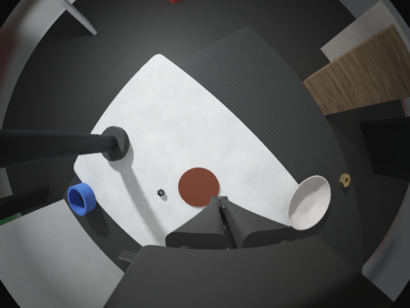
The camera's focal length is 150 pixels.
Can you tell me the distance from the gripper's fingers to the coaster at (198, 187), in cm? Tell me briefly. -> From the fingertips, the distance to the coaster at (198, 187) comes to 22.6 centimetres.
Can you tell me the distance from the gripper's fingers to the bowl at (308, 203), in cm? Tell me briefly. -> From the fingertips, the distance to the bowl at (308, 203) comes to 37.7 centimetres.
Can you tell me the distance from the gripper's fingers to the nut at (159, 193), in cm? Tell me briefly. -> From the fingertips, the distance to the nut at (159, 193) comes to 26.1 centimetres.
